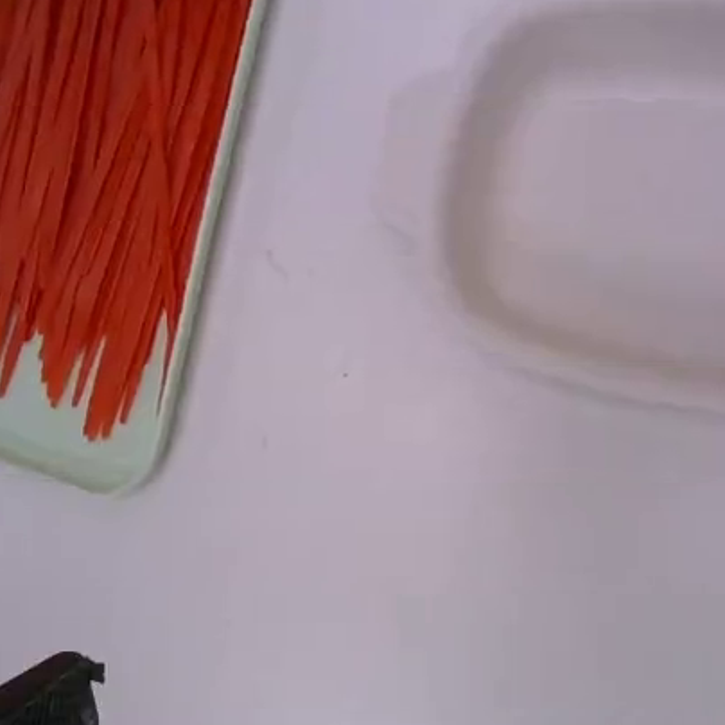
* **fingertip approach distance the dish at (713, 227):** 0.22 m.
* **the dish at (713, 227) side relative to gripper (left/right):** Right.
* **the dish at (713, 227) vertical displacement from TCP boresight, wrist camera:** 0.02 m up.
